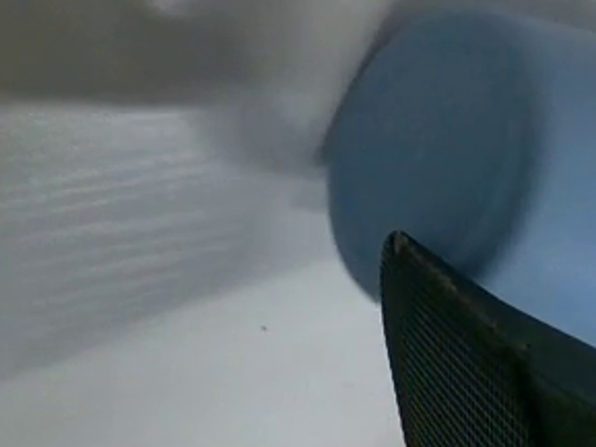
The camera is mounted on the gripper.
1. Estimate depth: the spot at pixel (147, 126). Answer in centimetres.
15.3 cm
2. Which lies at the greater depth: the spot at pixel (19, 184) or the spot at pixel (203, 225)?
the spot at pixel (203, 225)
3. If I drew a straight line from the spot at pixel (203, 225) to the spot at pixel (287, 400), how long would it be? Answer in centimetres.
8.1 cm
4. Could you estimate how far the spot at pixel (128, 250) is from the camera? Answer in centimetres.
16.8 cm
